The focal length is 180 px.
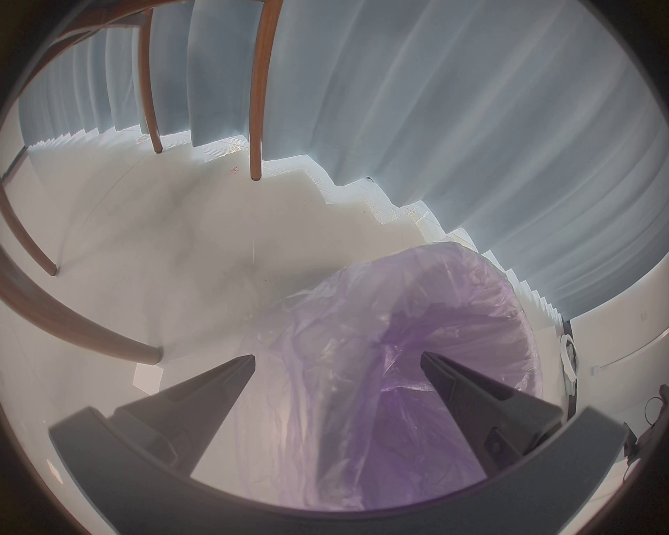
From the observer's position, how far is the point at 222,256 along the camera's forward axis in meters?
0.296

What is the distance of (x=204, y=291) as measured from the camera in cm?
25.9

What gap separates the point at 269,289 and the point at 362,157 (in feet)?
1.216

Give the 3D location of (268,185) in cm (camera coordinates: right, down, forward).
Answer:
(-16.3, -20.5, 40.6)

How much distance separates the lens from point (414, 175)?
39.4 cm

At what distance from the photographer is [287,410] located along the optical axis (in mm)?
226

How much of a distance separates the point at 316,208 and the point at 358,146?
0.174 metres

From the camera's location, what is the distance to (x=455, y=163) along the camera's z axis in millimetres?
399

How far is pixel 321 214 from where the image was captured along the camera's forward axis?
0.419 meters

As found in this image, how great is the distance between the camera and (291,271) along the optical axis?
1.085 ft

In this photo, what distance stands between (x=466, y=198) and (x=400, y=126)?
0.273m

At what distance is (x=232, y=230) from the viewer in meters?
0.323

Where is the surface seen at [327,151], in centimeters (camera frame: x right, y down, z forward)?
(-2.0, -29.5, 40.8)

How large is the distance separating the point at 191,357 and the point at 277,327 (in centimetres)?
14.6

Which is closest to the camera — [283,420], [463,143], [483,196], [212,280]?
[283,420]

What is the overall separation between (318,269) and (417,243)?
0.324m

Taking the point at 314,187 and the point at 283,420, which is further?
the point at 314,187

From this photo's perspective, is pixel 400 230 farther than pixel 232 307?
Yes

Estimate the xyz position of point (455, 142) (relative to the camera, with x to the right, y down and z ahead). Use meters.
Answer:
(0.261, -0.270, 0.293)

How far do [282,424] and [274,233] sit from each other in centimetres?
34.0

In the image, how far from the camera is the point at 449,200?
47.5cm

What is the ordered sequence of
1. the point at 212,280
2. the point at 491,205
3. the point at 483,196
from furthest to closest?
the point at 491,205 → the point at 483,196 → the point at 212,280
